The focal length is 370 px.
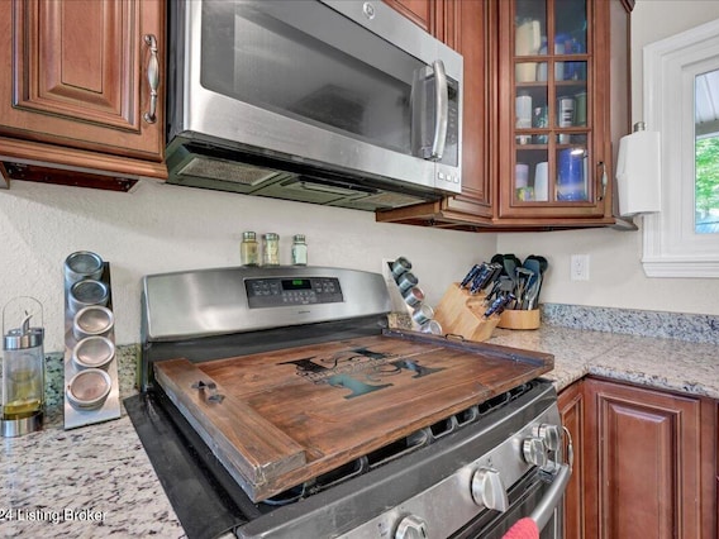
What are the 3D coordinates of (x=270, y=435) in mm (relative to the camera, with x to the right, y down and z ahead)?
(-113, 212, 470)

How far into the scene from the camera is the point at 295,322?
1.08 m

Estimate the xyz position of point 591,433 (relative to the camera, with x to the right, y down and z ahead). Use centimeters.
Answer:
(73, 52, 113)

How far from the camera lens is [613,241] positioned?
165cm

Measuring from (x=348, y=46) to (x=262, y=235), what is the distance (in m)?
0.57

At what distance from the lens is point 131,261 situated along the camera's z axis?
93cm

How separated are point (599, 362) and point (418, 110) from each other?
96cm

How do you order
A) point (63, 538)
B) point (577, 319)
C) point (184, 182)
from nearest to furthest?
point (63, 538) → point (184, 182) → point (577, 319)

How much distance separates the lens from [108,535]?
0.41m

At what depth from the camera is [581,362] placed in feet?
3.74

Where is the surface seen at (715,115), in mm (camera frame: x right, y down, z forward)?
(1438, -620, 1428)

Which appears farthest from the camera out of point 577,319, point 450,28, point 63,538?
point 577,319

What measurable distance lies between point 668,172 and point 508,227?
2.20ft

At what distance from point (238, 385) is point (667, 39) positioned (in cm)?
207

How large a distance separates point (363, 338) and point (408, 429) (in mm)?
687

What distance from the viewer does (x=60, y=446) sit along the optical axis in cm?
63

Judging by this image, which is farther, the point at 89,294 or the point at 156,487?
the point at 89,294

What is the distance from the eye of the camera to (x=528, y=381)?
0.85m

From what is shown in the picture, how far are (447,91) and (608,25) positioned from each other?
91 cm

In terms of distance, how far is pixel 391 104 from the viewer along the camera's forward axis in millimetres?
1004

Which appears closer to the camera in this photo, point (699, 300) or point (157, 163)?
point (157, 163)

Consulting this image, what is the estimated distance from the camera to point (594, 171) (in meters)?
1.39

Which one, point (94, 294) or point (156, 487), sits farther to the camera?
point (94, 294)
